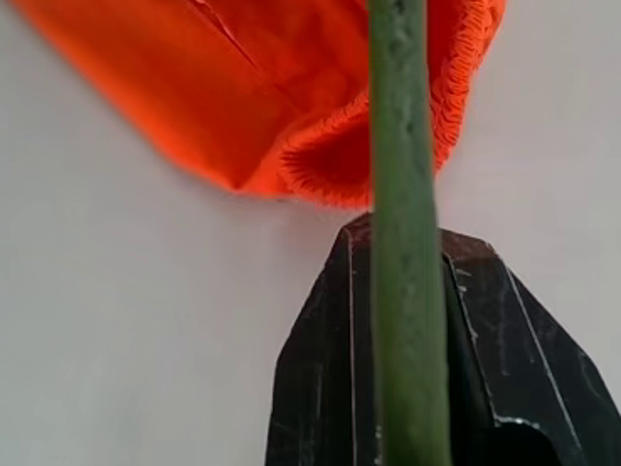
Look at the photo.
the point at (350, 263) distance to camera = 7.6 cm
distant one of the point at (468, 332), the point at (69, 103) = The point at (69, 103)
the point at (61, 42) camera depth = 17.3 cm
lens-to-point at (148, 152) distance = 18.6 cm
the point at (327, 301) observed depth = 7.3 cm
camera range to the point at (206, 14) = 17.8 cm
